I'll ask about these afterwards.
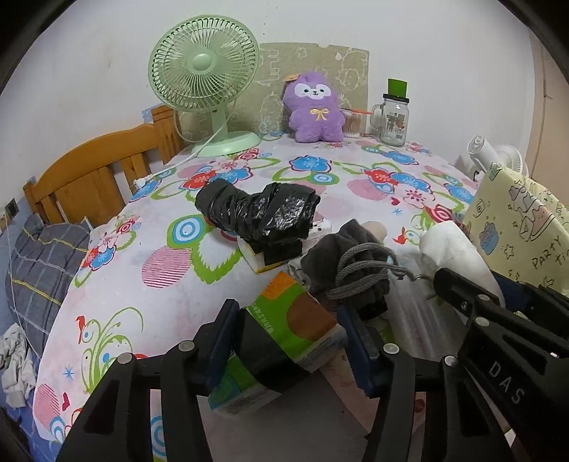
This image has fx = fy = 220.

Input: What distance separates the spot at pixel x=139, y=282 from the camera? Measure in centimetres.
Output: 17.1 centimeters
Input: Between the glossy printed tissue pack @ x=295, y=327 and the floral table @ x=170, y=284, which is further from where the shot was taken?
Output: the floral table
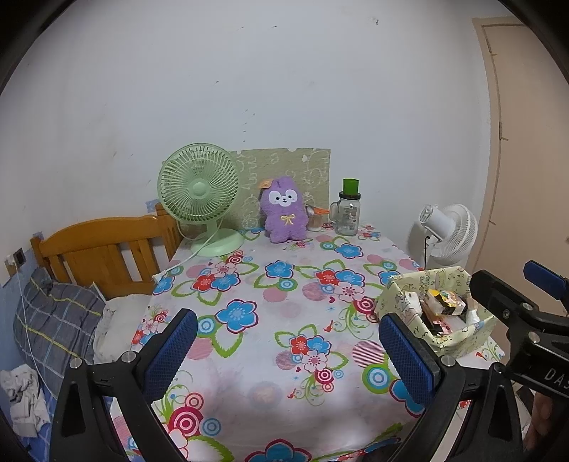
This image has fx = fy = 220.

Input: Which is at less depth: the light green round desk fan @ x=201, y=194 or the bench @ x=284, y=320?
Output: the bench
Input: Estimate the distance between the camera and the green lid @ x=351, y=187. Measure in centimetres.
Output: 65.8 centimeters
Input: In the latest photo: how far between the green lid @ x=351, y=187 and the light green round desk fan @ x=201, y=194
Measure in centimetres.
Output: 44.8 centimeters
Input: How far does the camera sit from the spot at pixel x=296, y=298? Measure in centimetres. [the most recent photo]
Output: 45.4 centimeters
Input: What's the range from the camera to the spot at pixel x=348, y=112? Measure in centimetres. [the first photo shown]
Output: 48.2 centimeters
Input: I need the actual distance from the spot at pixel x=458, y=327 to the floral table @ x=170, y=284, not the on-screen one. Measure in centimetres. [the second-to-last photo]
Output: 23.2 centimeters
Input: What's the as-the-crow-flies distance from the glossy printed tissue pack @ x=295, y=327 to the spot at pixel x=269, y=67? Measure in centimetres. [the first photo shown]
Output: 63.7 centimeters
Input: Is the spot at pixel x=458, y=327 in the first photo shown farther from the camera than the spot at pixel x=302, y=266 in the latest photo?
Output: no
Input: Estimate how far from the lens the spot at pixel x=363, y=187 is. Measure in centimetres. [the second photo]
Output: 80.6 centimeters
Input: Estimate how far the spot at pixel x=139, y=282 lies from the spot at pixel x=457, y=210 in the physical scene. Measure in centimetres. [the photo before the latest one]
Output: 40.7 centimeters
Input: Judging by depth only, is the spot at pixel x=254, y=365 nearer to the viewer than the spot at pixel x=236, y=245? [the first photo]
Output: yes
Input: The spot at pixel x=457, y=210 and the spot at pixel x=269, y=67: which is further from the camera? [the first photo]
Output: the spot at pixel x=269, y=67
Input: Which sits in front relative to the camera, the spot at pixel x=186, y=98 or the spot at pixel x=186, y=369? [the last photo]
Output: the spot at pixel x=186, y=369
